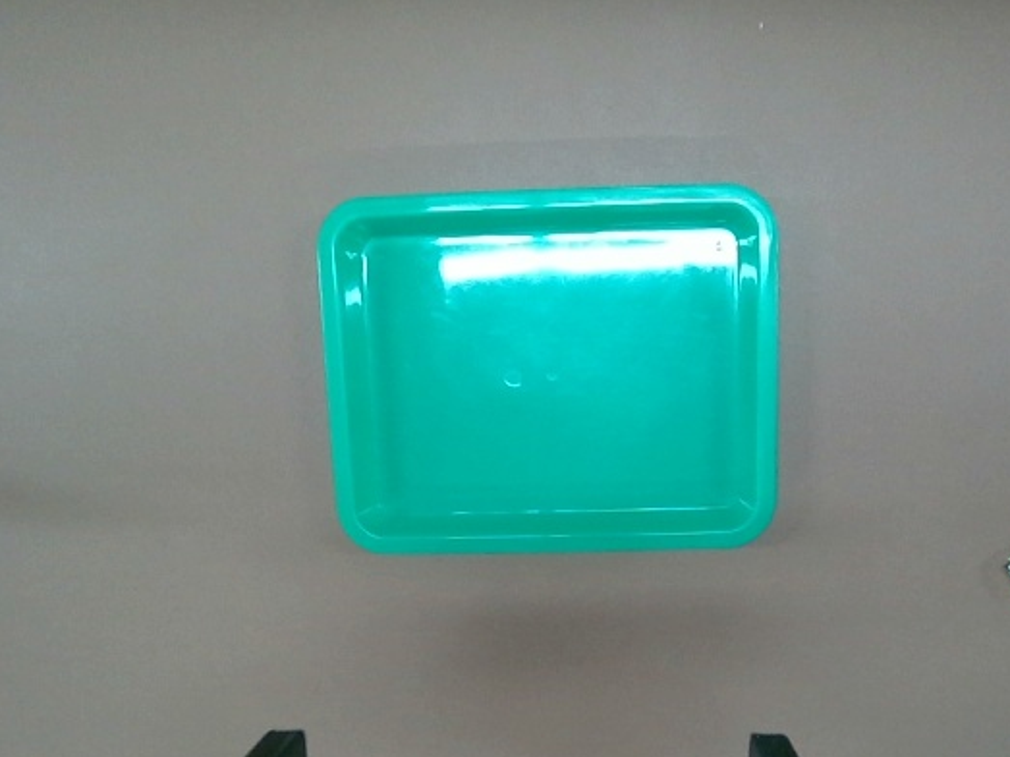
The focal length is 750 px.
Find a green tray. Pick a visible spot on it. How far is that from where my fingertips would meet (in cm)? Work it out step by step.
Where the fingertips would meet: at (530, 751), depth: about 16.4 cm
Green tray: at (555, 362), depth: about 57.6 cm
Ahead = object depth - fingertip depth = 57.6 - 16.4 = 41.2 cm
Right of the fingertips: about -0.7 cm
Down from the fingertips: about -14.4 cm
Straight-line distance = sqrt(ahead^2 + right^2 + down^2) = sqrt(41.2^2 + (-0.7)^2 + (-14.4)^2) = 43.6 cm
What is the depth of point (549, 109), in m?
0.55
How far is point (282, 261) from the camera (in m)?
0.57
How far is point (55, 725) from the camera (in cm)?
63.9
